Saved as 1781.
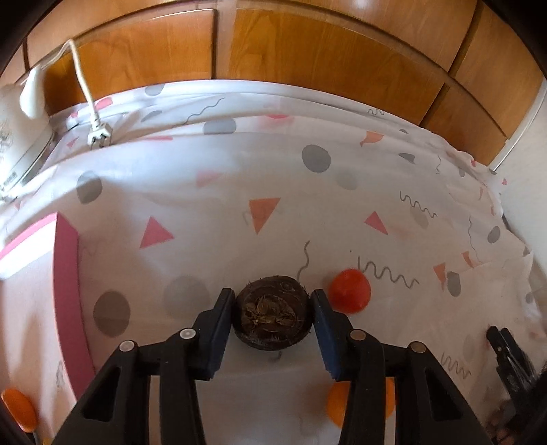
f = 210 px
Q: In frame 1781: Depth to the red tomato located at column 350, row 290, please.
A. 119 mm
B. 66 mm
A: A
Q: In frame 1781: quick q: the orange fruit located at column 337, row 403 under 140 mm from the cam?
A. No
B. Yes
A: B
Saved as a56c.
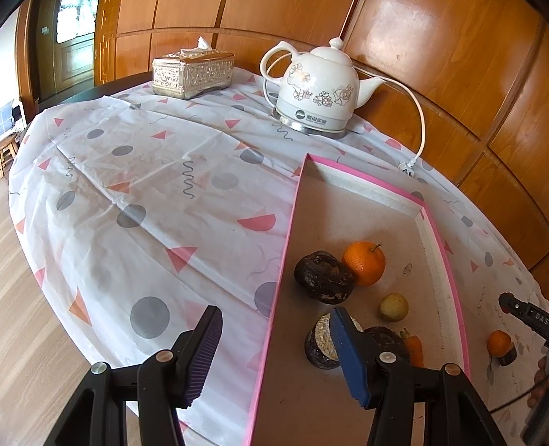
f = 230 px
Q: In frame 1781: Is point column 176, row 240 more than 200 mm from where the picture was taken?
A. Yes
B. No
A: B
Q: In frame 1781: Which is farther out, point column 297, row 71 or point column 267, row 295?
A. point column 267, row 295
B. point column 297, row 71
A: B
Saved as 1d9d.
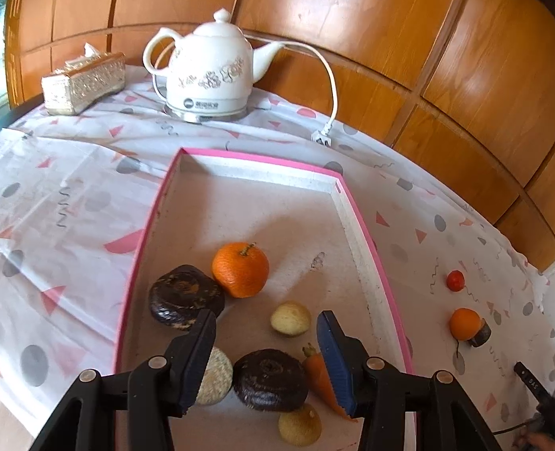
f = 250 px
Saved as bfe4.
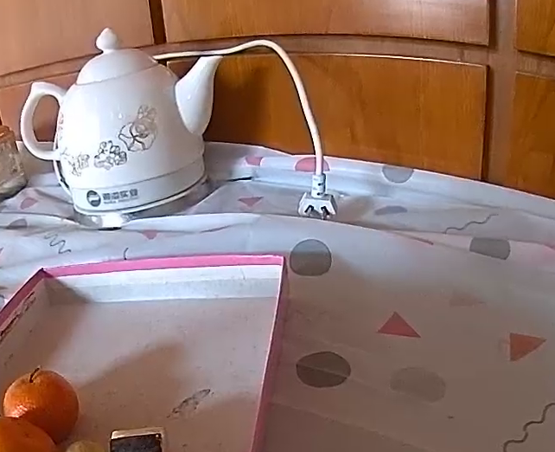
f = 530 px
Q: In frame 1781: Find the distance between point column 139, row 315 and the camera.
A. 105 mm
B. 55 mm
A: A
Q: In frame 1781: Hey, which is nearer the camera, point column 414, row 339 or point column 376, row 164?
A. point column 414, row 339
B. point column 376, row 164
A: A
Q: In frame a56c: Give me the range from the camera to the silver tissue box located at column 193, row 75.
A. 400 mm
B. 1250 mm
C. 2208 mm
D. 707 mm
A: A
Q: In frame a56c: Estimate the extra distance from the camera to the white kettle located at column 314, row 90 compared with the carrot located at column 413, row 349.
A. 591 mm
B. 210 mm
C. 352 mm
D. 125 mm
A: B
